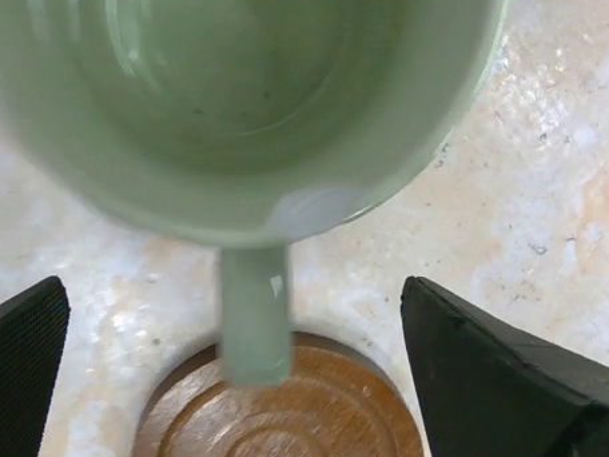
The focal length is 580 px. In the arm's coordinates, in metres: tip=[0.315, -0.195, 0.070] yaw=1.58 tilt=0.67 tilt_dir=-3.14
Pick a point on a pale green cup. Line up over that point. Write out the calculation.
Pale green cup: pixel (238, 43)
Where the gripper would land: (234, 292)
Offset right in the image: about 0.002 m
Offset up in the image: about 0.066 m
Image right, in the arm's axes = (cos(yaw), sin(yaw)) = (cos(1.58), sin(1.58)) = (-0.009, 1.000)
Image up, in the arm's axes = (-sin(yaw), cos(yaw)) = (-1.000, -0.009)
Move = offset right * image right + offset up * image up = 0.002 * (-0.009, 1.000) + 0.066 * (-1.000, -0.009) = (-0.066, 0.001) m
Target = tip + move = (0.315, -0.195) + (-0.066, 0.001) = (0.249, -0.194) m
Length of the move = sqrt((-0.066)^2 + 0.001^2) = 0.066 m
Lined up before the move (within 0.02 m)? 0.066 >= 0.02, so no
